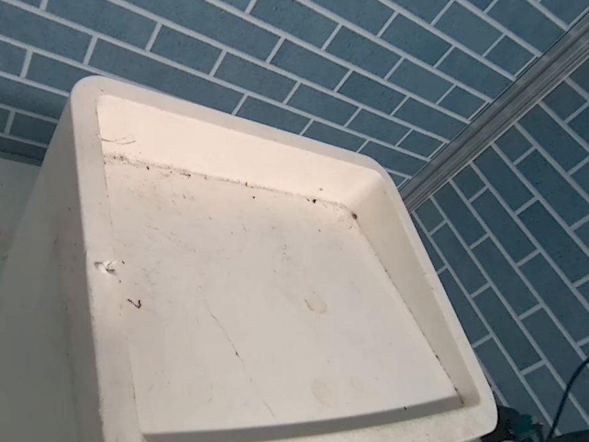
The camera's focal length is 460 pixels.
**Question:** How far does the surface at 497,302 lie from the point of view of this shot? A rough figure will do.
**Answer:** The depth is 0.81 meters.

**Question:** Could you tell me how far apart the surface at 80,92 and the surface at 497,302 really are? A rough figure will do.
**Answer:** ~0.73 meters

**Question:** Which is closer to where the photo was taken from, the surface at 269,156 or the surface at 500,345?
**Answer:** I'd say the surface at 269,156.

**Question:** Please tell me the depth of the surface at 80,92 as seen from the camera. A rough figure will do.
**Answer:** It's about 0.22 meters away.

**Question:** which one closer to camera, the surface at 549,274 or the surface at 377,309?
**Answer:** That's the surface at 377,309.

